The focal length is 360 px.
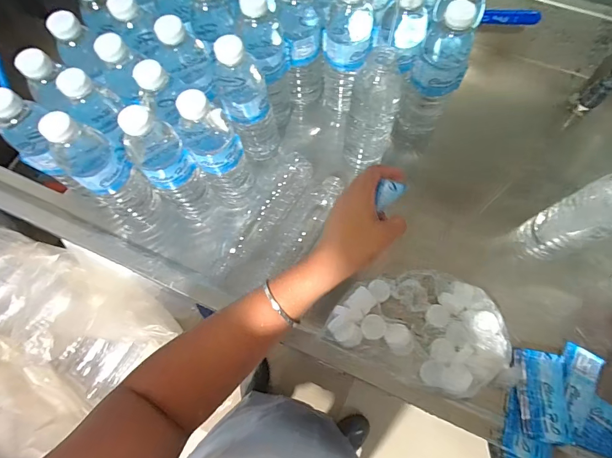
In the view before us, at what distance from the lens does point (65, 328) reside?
833mm

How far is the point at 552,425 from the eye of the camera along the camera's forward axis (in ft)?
1.375

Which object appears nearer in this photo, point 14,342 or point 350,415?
point 14,342

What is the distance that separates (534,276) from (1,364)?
1.122 metres

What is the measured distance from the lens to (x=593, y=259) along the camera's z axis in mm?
491

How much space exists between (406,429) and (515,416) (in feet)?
2.974

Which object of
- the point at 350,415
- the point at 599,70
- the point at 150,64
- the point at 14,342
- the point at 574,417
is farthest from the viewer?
the point at 350,415

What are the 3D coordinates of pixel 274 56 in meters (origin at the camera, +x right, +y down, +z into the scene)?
(-0.041, -0.226, 0.465)

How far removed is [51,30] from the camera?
413 mm

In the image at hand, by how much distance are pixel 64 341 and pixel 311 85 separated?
816mm

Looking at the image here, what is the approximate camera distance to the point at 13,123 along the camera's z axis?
400 mm

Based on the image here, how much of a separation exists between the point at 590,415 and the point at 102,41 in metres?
0.722

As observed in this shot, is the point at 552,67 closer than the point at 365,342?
No

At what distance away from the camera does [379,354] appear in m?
0.459

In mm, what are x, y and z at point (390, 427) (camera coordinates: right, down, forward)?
(286, 672, 1202)

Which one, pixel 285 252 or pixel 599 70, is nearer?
pixel 285 252

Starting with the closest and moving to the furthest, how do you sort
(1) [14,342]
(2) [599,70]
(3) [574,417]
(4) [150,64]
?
(4) [150,64], (3) [574,417], (2) [599,70], (1) [14,342]

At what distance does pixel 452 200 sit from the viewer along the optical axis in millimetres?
918

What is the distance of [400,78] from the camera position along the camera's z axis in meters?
0.510

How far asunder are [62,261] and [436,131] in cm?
94.1

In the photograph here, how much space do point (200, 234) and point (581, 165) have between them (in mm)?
746

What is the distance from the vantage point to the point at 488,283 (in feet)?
1.727

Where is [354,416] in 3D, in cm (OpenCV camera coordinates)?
(16.5, 64.1, 121.3)
